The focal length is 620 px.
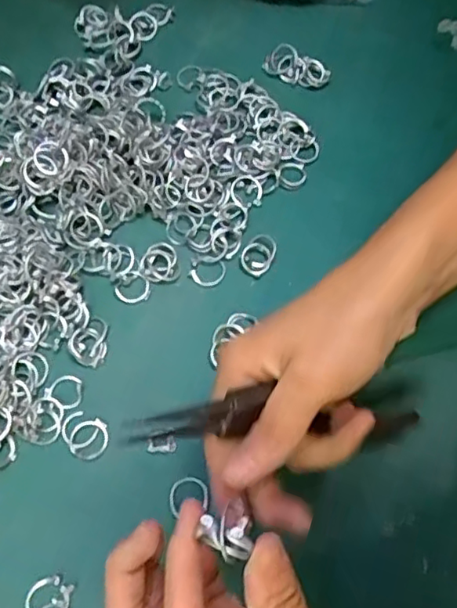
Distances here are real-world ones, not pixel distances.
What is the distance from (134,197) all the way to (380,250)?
19.7 centimetres

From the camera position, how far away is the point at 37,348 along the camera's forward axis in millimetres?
383

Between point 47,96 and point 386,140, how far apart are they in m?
0.249

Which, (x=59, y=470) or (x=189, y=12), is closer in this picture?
(x=59, y=470)

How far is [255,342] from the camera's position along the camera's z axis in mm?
254

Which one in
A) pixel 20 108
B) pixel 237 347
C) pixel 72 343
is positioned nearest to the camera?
pixel 237 347

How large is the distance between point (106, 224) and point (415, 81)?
0.257m

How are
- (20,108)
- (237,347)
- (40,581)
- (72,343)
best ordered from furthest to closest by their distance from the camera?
(20,108) → (72,343) → (40,581) → (237,347)

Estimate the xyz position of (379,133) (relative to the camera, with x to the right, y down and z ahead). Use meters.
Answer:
(0.111, -0.126, 0.447)

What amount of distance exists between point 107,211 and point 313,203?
139 mm

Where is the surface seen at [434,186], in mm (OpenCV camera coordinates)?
(101, -57, 295)

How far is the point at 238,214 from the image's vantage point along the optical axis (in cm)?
40.9

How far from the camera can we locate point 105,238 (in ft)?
1.354

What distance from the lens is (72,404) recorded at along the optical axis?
1.211 ft

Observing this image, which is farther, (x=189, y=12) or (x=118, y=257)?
(x=189, y=12)

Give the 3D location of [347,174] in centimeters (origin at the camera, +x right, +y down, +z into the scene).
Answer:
(8.5, -9.2, 43.2)

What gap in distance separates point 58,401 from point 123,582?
15.1cm

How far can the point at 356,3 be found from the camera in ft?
1.614

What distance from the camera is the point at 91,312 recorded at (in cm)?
39.1

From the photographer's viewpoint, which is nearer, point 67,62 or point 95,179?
point 95,179

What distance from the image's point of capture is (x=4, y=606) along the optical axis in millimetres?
330

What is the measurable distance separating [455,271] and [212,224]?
17.0 cm

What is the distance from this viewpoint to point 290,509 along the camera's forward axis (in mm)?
265
